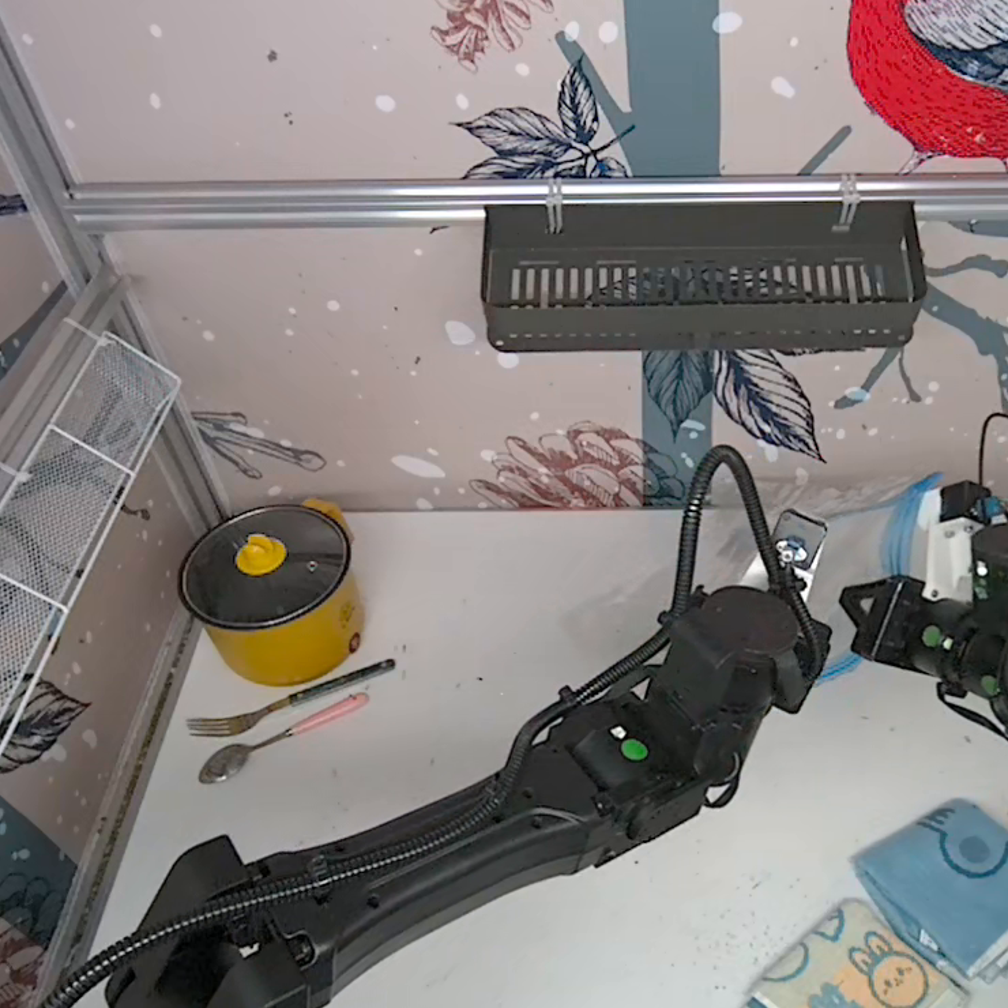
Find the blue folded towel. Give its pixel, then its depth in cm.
(962, 882), 90.4 cm
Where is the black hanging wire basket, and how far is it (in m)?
(550, 285), 0.948 m
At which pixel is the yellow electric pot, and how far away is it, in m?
(273, 587), 1.090 m
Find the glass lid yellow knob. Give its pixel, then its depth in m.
(270, 564), 0.996 m
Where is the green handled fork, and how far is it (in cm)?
(203, 728), 102.9 cm
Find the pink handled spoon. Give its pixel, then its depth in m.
(230, 758), 1.015 m
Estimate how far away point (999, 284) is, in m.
1.05
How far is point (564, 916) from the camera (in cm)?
90.1
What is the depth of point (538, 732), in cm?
57.1
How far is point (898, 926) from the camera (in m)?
0.89
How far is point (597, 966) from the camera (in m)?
0.88
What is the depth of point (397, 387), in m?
1.13
